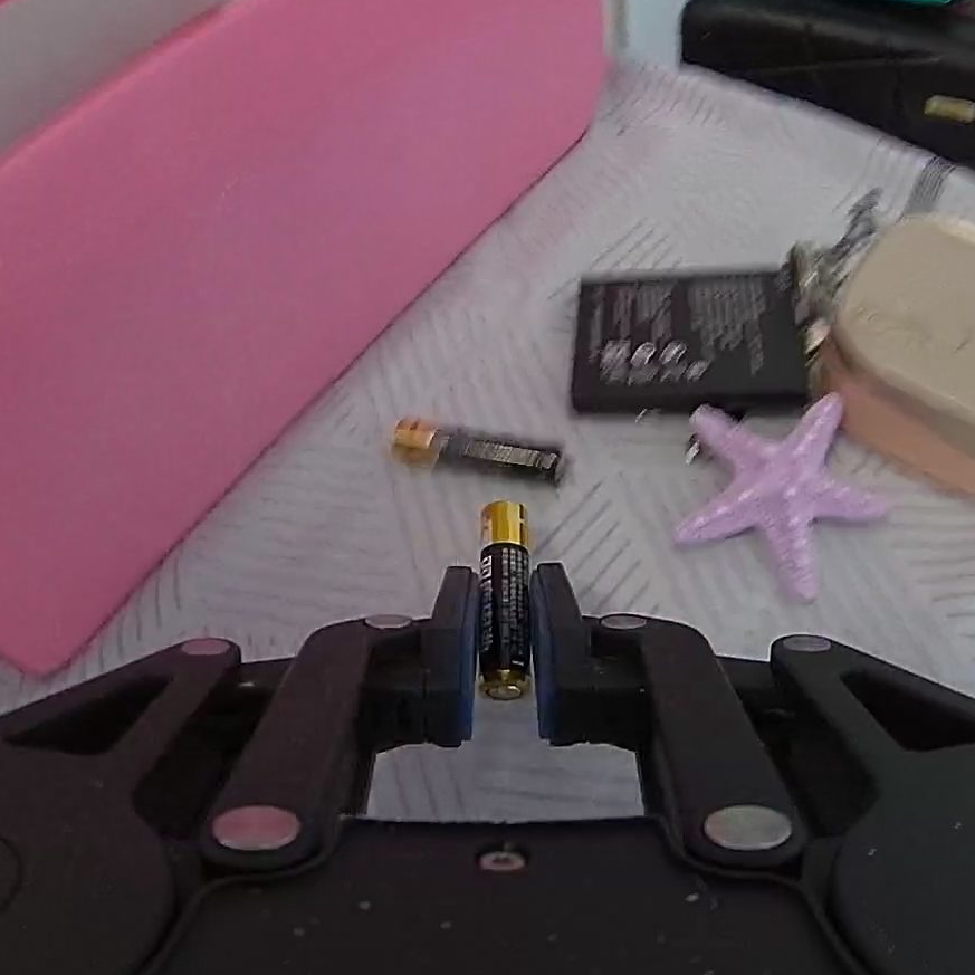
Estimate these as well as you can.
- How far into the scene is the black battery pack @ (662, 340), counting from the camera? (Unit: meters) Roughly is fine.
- 0.22 meters
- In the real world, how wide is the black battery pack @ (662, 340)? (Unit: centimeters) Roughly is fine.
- 6 centimeters
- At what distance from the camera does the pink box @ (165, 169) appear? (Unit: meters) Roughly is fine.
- 0.16 meters
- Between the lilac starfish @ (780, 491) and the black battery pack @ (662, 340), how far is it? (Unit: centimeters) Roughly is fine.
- 5 centimeters
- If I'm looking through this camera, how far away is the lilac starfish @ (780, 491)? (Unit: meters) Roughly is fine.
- 0.19 meters
